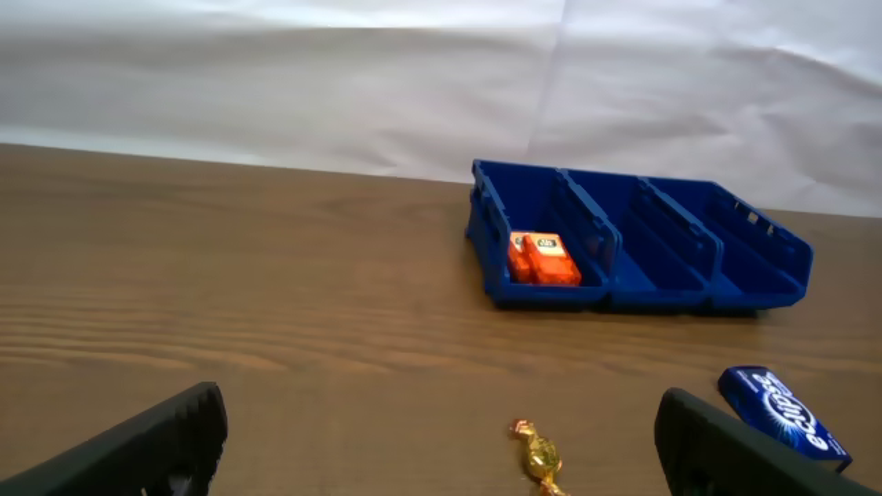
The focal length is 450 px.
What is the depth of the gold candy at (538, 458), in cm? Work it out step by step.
True size ≈ 2.2 cm
Edges: (524, 466), (556, 450)
Apparent size = √((556 − 524)² + (466 − 450)²) = 36 px
Distance = focal length × true size / apparent size = 450 × 2.2 / 36 = 27.5 cm
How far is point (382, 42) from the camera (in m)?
0.501
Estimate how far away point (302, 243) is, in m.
0.440
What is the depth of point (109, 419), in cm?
25.6
